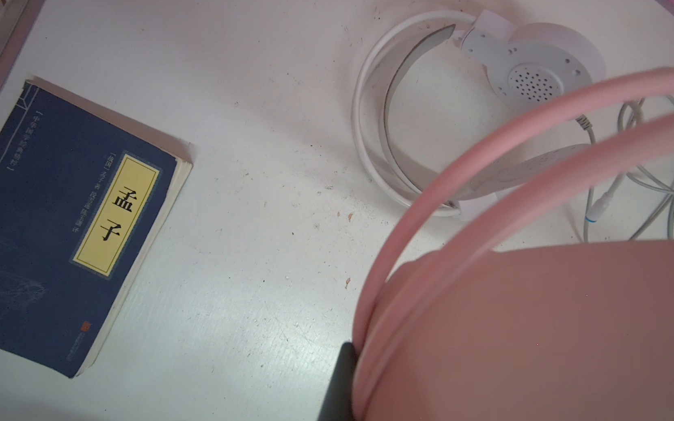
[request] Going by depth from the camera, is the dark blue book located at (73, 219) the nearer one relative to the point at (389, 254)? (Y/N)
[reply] N.
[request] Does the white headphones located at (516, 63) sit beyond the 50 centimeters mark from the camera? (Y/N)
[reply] N.
